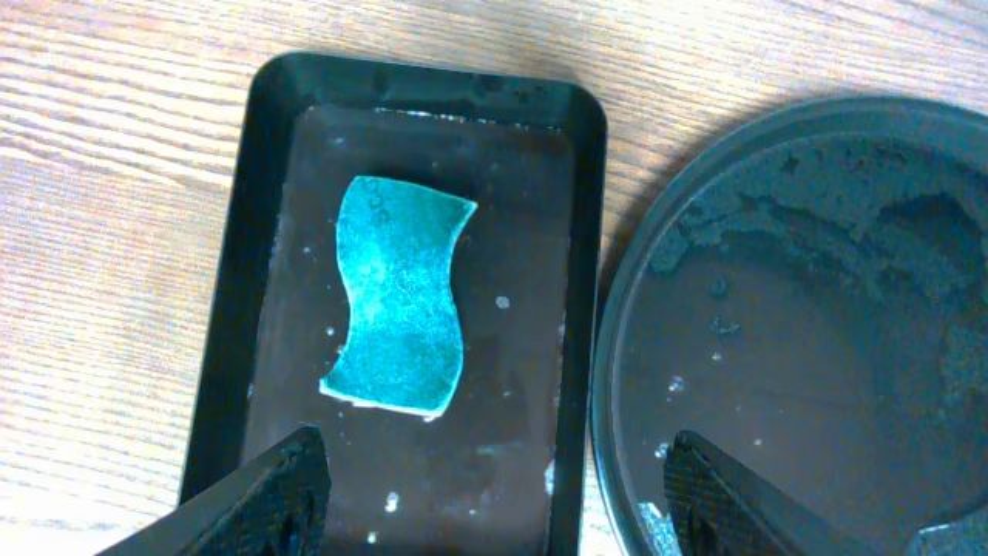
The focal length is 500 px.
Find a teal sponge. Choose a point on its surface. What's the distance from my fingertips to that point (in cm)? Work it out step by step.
Where the fingertips would meet: at (492, 456), depth ≈ 9.5 cm
Teal sponge: at (395, 371), depth ≈ 24.9 cm
Ahead = object depth − fingertip depth = 24.9 − 9.5 = 15.4 cm
Right of the fingertips ≈ -5.0 cm
Down from the fingertips ≈ 1.2 cm
Total distance = √(ahead² + right² + down²) = √(15.4² + (-5.0)² + 1.2²) = 16.2 cm
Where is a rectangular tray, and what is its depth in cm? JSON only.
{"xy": [491, 138], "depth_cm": 30.0}
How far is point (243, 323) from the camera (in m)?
0.261
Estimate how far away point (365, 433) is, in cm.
27.2
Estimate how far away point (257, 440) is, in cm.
26.9
